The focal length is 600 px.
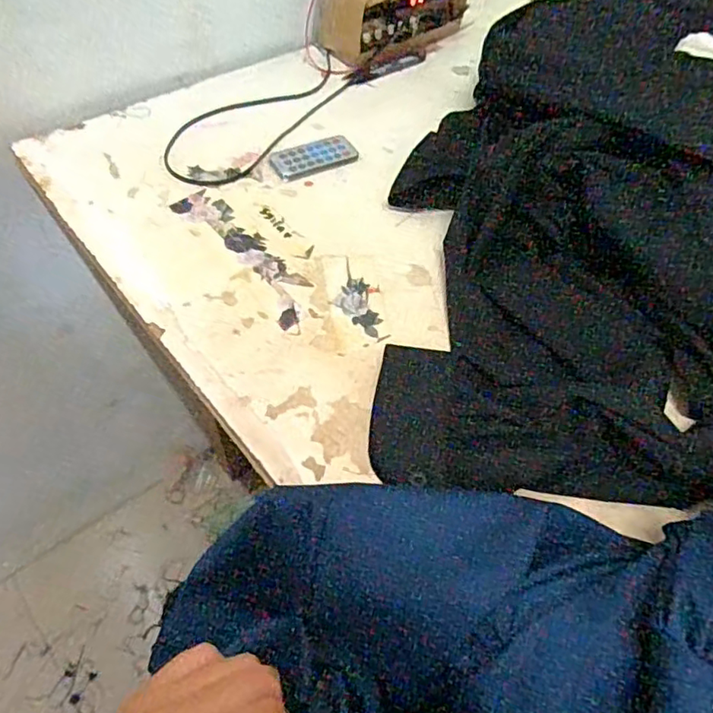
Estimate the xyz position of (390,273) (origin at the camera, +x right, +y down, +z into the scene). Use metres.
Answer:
(0.029, -0.072, 0.519)

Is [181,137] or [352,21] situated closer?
[181,137]

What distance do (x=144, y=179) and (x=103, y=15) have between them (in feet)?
0.568

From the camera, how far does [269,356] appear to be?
46.1cm

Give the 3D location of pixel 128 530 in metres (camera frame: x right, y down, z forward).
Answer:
(-0.421, 0.323, 1.107)

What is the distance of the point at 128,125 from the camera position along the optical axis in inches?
24.02

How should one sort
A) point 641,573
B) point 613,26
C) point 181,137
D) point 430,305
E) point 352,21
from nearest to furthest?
point 641,573 < point 430,305 < point 613,26 < point 181,137 < point 352,21

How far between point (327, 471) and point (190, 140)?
1.274ft

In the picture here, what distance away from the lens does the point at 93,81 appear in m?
0.622

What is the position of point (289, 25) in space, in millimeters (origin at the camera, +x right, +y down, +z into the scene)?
(-78, -390, 706)

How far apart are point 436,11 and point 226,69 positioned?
0.266m

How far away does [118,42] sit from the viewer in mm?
612

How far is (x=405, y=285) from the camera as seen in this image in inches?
20.12

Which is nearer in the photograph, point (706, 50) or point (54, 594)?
point (706, 50)

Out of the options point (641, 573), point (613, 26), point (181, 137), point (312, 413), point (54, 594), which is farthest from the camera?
point (54, 594)

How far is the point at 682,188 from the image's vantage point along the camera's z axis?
47.5cm

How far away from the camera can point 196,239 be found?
0.528m

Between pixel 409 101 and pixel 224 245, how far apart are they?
0.944 ft

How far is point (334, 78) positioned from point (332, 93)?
1.09 inches

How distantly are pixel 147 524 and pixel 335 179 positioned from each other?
81.4 cm

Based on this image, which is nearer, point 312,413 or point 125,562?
point 312,413

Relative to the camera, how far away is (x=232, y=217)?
0.550 m

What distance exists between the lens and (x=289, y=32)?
0.709m
